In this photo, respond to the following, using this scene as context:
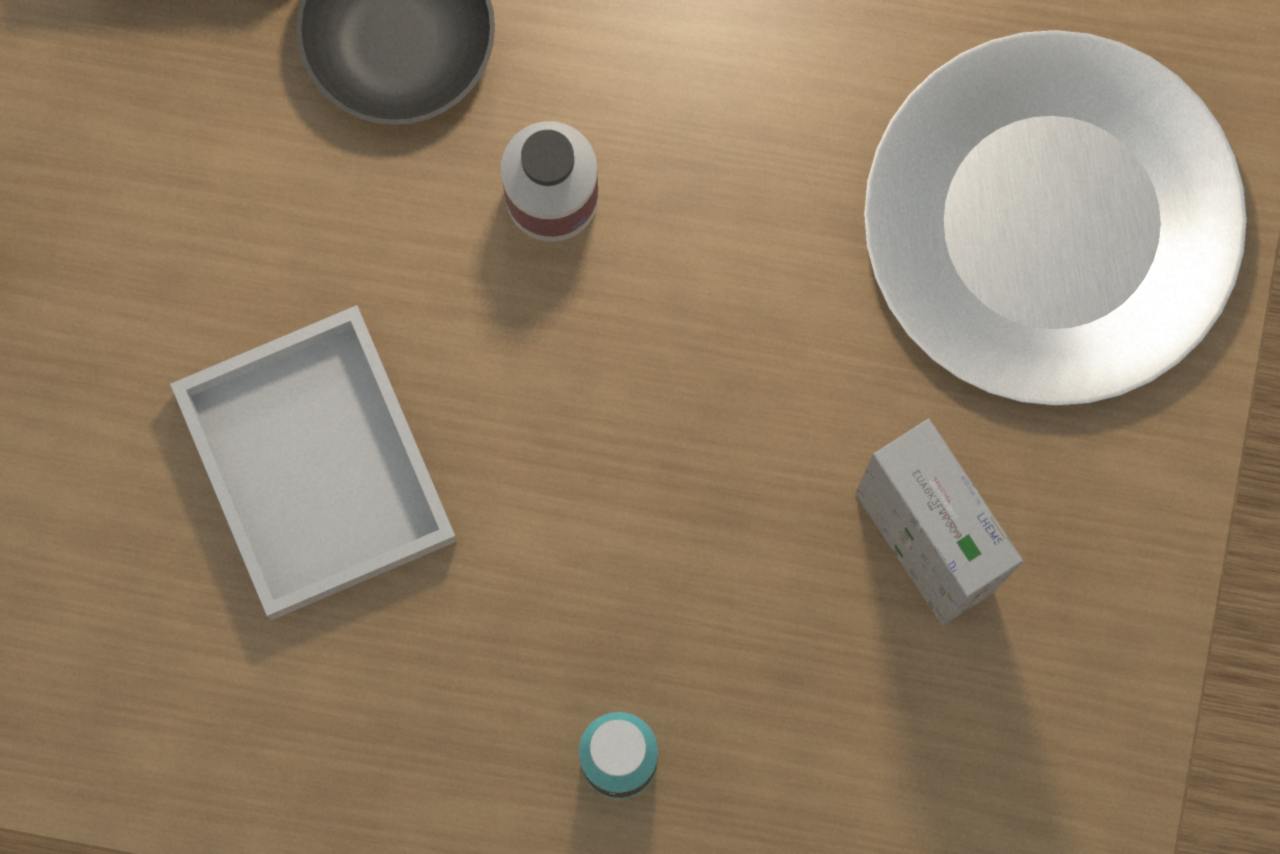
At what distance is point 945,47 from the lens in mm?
2244

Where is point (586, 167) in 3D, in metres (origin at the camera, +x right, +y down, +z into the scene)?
(-0.030, -0.148, 2.145)

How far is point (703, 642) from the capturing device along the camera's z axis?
2.19m

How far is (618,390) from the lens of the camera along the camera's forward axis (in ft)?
7.27

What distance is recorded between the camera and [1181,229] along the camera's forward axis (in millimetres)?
2220

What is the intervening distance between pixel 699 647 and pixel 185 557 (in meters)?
0.30

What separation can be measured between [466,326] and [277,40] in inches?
8.14

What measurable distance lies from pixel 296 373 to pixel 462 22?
0.23 m

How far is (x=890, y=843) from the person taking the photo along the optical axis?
217.8 centimetres

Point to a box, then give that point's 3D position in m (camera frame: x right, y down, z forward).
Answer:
[936,522], at (0.160, 0.051, 2.032)

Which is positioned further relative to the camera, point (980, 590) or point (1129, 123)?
point (1129, 123)

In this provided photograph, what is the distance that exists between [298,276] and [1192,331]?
0.53m

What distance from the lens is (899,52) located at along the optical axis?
224.4 cm

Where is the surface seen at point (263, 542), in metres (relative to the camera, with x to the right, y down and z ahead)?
(-0.220, 0.067, 2.199)

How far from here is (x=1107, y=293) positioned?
7.281ft

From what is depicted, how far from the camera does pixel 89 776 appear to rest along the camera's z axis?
218.3 cm

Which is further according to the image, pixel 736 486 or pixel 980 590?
pixel 736 486

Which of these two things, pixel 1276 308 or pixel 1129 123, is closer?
pixel 1129 123
